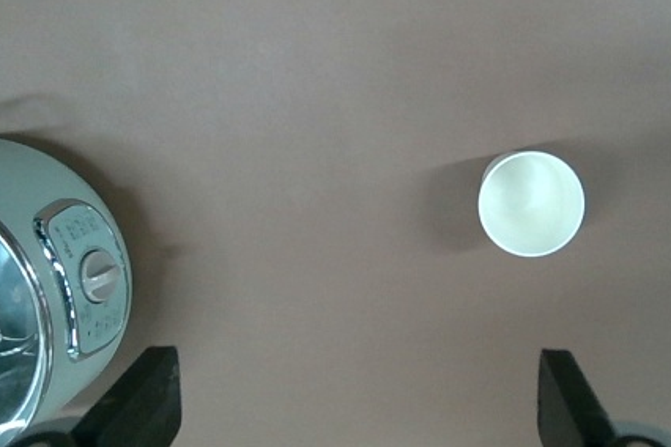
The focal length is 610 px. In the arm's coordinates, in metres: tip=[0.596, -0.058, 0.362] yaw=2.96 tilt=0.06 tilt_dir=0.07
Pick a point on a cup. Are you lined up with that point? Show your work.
Cup: pixel (530, 191)
Spot straight below the gripper: (409, 179)
Offset right in the image ≈ 0.102 m
Offset up in the image ≈ -0.010 m
Image right, in the arm's axes = (cos(yaw), sin(yaw)) = (cos(2.96), sin(2.96)) = (-0.984, 0.181)
Image up, in the arm's axes = (-sin(yaw), cos(yaw)) = (-0.181, -0.984)
Move = offset right × image right + offset up × image up = 0.102 × (-0.984, 0.181) + (-0.010) × (-0.181, -0.984) = (-0.099, 0.028) m
Goal = tip + move = (0.596, -0.058) + (-0.099, 0.028) = (0.497, -0.030) m
Distance to move = √((-0.099)² + 0.028²) = 0.103 m
Lined up (within 0.02 m)? 0.103 ≥ 0.02, so no
